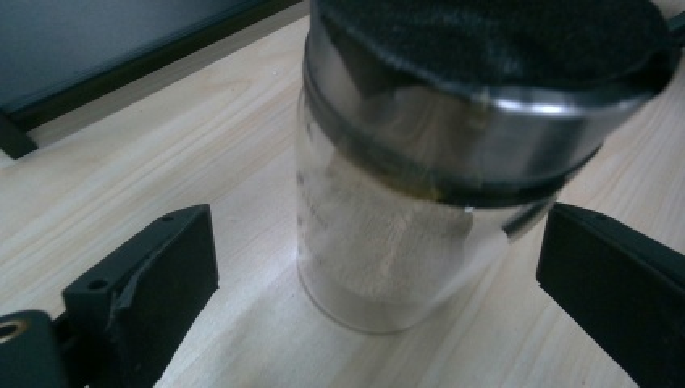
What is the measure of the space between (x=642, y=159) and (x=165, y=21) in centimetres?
27.3

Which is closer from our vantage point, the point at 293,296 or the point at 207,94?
the point at 293,296

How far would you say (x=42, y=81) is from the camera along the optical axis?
15.9 centimetres

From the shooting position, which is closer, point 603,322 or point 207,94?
point 603,322

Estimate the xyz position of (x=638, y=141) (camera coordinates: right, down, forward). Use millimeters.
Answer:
(169, -30, 199)

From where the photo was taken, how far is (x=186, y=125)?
17.1 cm

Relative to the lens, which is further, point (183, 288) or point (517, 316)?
point (517, 316)

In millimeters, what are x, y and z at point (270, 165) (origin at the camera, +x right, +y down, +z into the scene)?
(-34, -13, 164)

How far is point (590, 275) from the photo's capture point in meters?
0.07

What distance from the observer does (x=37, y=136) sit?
6.19 inches

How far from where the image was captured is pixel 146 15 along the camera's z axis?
0.636 ft

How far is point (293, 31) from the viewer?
21.9cm

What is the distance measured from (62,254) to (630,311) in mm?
174

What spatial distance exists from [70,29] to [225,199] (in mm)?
129

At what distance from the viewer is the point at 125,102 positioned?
0.17 meters

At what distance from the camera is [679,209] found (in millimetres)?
174

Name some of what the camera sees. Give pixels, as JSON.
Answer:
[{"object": "black lid", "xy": [503, 41]}]

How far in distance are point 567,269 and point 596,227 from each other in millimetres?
12
